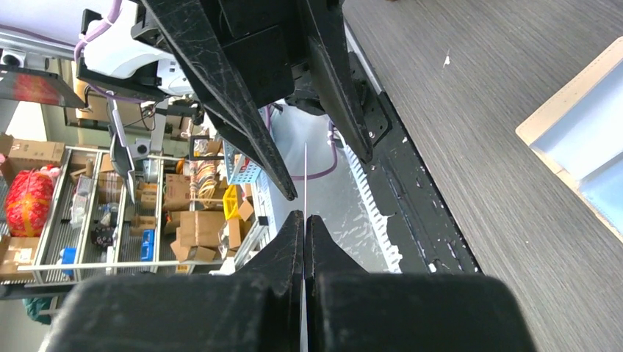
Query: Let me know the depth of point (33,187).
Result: 307.4 cm
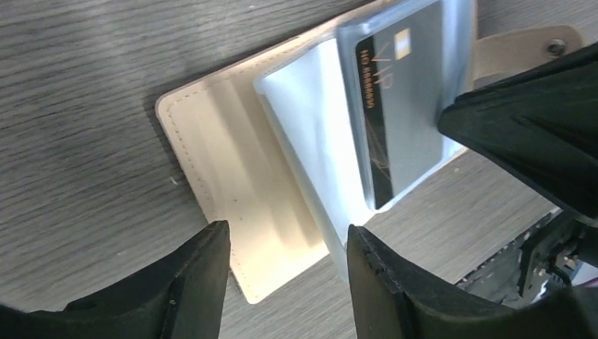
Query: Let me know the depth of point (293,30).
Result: 15.1 cm
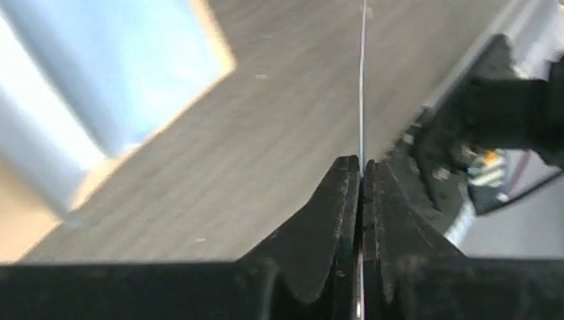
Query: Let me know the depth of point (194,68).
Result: 28.4 cm
